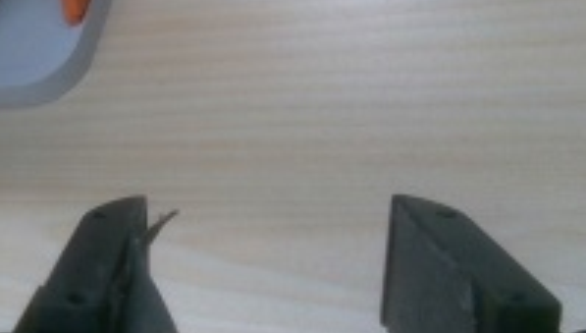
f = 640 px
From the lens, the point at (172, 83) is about 23.8 centimeters away.
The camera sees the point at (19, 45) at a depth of 25.6 centimeters.
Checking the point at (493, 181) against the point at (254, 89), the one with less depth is the point at (493, 181).
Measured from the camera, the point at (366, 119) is 21.1 centimeters away.
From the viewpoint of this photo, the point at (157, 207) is 20.9 centimeters away.
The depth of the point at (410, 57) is 22.0 centimeters.
